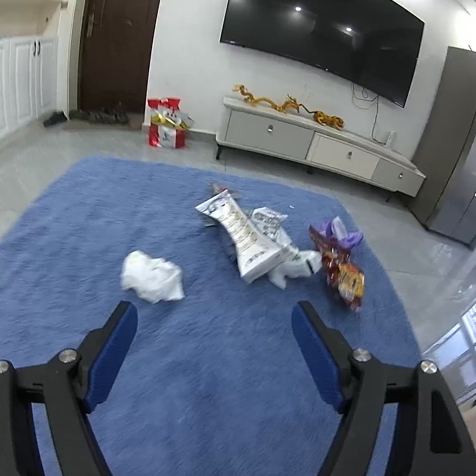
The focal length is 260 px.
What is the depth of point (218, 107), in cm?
171.1
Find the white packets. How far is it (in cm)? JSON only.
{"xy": [247, 239], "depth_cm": 28.9}
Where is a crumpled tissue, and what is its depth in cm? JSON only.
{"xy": [152, 274], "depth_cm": 25.4}
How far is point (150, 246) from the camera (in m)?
0.317
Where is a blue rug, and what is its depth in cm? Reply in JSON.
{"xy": [176, 391], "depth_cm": 18.9}
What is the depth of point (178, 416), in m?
0.172
